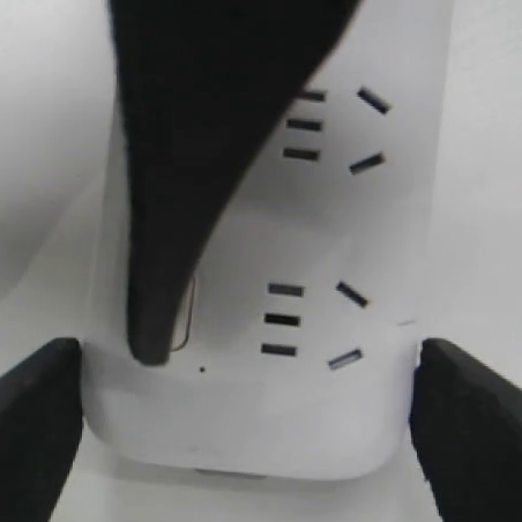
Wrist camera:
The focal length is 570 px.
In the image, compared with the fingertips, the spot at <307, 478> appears lower.
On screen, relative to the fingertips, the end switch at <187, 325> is higher.
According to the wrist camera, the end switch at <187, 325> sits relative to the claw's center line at 0.7 in up.
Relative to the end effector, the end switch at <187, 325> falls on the left.
